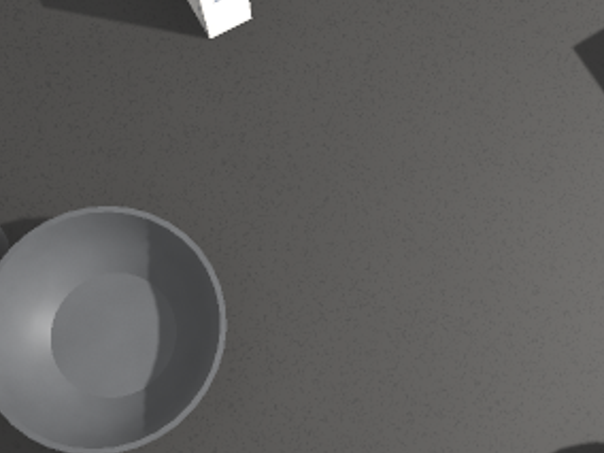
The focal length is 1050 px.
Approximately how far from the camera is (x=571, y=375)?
0.562 meters

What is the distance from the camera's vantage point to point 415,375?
0.563 metres

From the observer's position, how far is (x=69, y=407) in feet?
1.807

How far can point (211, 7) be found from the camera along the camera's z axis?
567 mm

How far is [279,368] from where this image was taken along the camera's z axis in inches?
22.25

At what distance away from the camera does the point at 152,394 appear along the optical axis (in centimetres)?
55.5

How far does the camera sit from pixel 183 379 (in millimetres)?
549

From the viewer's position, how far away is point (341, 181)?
0.586 m

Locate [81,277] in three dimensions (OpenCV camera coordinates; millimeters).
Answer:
(-117, 27, 571)

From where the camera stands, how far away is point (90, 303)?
570 millimetres
